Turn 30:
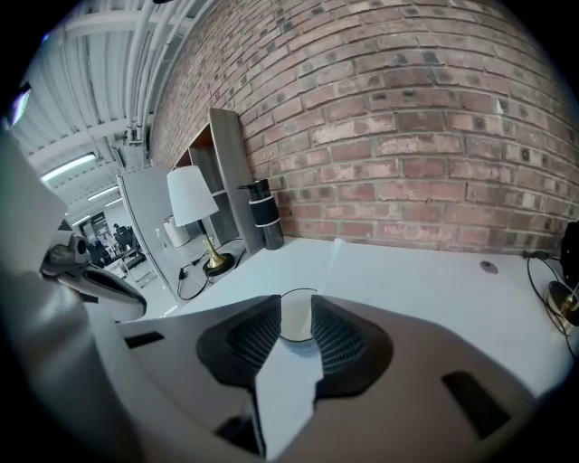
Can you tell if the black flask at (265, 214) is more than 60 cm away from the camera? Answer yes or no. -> No.
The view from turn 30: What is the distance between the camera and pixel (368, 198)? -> 35.2 cm.
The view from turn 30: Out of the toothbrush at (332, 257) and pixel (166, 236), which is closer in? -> The toothbrush at (332, 257).
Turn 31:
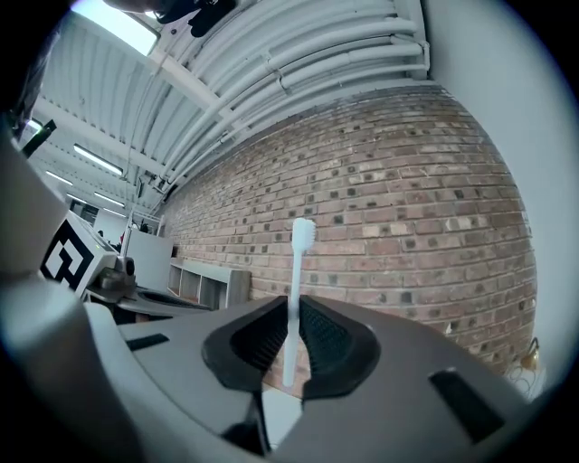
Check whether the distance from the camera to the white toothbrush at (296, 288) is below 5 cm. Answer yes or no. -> No.
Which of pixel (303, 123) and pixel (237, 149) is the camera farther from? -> Pixel (237, 149).
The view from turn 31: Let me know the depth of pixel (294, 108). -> 88.7 cm.
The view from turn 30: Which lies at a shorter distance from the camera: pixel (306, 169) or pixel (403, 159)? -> Pixel (403, 159).
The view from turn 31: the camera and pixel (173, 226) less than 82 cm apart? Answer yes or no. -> No.
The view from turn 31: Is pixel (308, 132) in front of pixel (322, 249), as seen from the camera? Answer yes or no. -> No.
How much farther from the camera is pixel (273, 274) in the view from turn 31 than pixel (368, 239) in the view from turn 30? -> 20.8 cm.
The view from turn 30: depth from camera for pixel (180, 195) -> 34.2 cm.
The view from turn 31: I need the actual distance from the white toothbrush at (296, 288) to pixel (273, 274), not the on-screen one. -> 52.5 cm.
